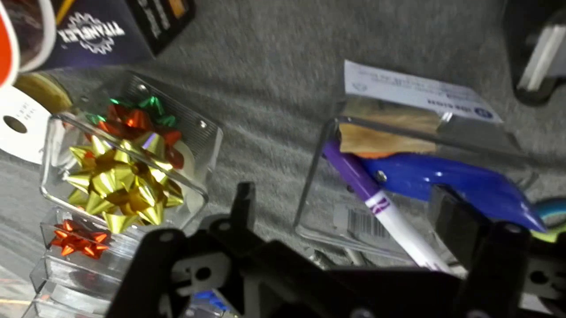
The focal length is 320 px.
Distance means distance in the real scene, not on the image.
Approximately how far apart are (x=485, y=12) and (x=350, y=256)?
25.8cm

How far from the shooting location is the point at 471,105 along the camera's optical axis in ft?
0.619

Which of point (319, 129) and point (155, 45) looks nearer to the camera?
point (155, 45)

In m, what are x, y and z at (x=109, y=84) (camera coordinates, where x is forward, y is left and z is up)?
(0.266, 0.142, 0.063)

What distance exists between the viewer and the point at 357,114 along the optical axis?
18.9cm

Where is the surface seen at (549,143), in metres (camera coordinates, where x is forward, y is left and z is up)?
(0.225, -0.185, 0.012)

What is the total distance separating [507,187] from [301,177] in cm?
16.5

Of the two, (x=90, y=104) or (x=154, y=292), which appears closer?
(x=154, y=292)

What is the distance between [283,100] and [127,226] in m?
0.145

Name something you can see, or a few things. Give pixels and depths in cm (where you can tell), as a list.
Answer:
- tan block [384, 138]: 18.8 cm
- purple-and-white marker [389, 216]: 20.1 cm
- small clear bin [308, 190]

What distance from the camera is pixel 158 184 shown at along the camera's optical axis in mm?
228

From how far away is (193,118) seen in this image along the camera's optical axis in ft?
0.914

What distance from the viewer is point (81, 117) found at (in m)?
0.218

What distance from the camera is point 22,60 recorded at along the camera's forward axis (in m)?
0.161

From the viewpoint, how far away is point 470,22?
18.9 cm

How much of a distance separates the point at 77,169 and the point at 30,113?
0.384 feet

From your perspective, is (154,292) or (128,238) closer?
(154,292)

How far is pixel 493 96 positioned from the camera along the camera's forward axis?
21.2 cm
